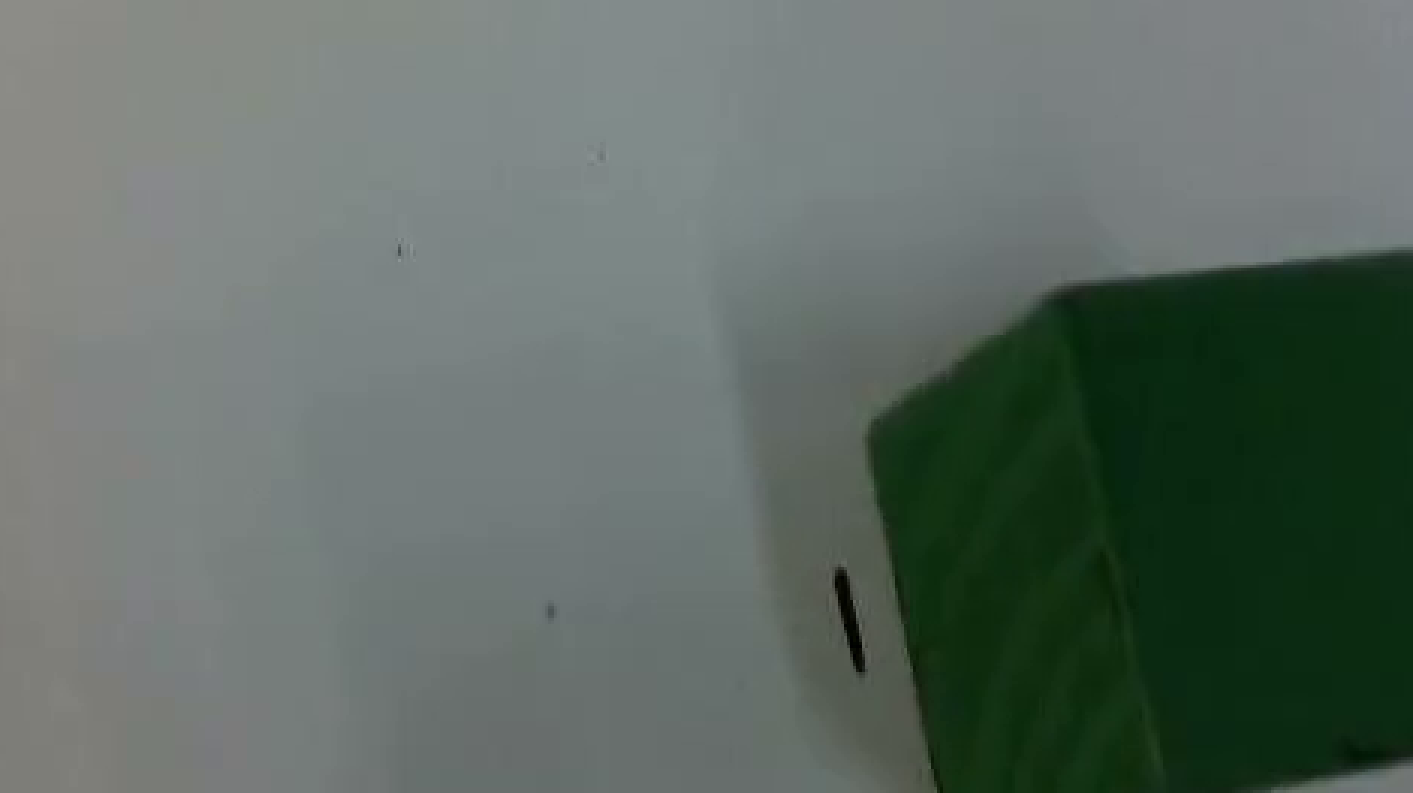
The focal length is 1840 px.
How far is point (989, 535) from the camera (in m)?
0.198
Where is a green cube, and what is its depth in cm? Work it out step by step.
Location: (1227, 538)
Endpoints: (1170, 274), (1273, 785)
Size in pixels = √((1273 - 1170)² + (785 - 274)²) = 521 px
Real size ≈ 5.0 cm
Depth = focal length · real size / size in pixels = 1840 · 5.0 / 521 = 17.7 cm
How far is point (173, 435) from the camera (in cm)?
20.9
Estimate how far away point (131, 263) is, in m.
0.212
